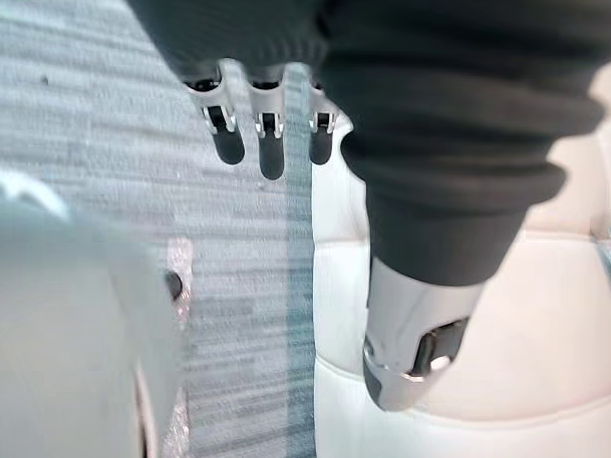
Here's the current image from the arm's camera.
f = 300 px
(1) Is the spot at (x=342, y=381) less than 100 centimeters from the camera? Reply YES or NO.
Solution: YES
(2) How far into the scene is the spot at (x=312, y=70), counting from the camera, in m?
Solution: 0.062 meters
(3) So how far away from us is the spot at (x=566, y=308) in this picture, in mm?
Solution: 342 millimeters
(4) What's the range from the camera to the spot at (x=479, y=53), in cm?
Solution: 4.3 centimeters
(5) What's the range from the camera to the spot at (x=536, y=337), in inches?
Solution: 12.4 inches
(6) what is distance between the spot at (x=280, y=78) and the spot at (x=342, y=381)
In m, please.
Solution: 0.431 meters
